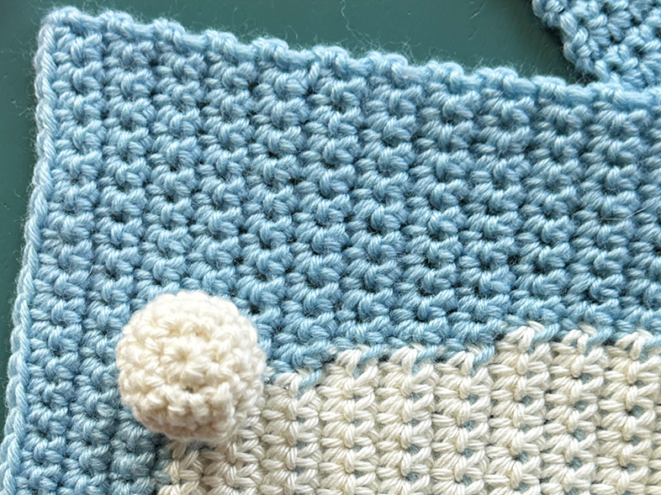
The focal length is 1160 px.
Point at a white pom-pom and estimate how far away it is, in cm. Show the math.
Location: (190, 366)
Edge pixels: (150, 302), (233, 434)
Apparent span = √((233 − 150)² + (434 − 302)²) = 156 px
Physical span ≈ 2.5 cm
Distance from the camera = focal length × physical span / apparent span = 1160 × 2.5 / 156 = 18.6 cm
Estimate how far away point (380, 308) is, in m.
0.206
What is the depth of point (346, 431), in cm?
20.5
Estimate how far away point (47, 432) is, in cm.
20.6
